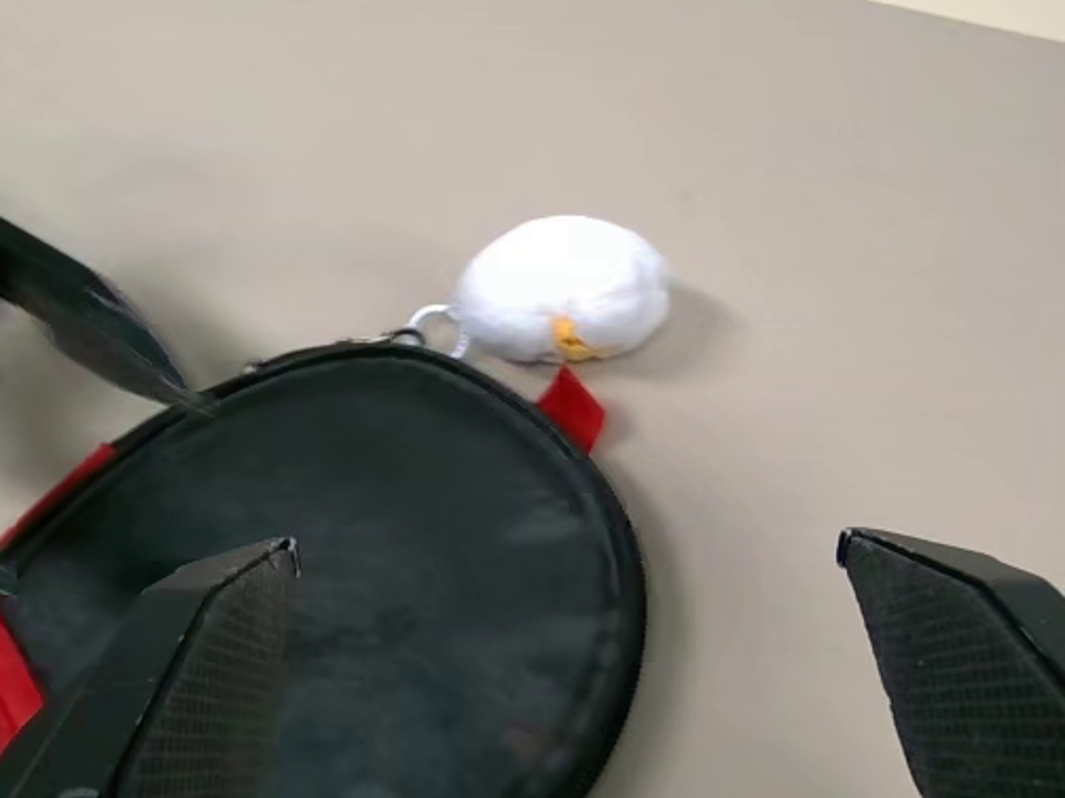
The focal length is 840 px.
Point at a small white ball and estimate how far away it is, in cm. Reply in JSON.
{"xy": [568, 286], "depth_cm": 26.6}
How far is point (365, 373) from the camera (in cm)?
26.5
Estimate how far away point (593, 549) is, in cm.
22.5
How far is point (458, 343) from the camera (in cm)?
29.2
